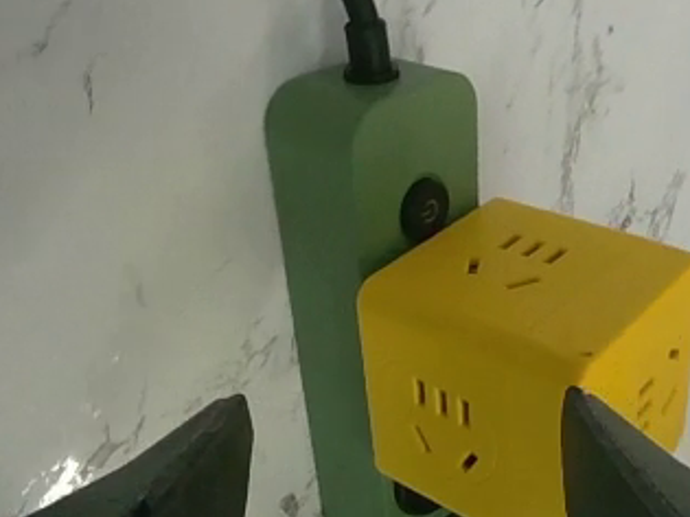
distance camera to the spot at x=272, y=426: 24 centimetres
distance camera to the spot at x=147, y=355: 20 centimetres
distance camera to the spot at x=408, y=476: 21 centimetres
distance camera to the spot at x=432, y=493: 21 centimetres
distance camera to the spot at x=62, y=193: 18 centimetres
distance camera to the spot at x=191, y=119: 19 centimetres
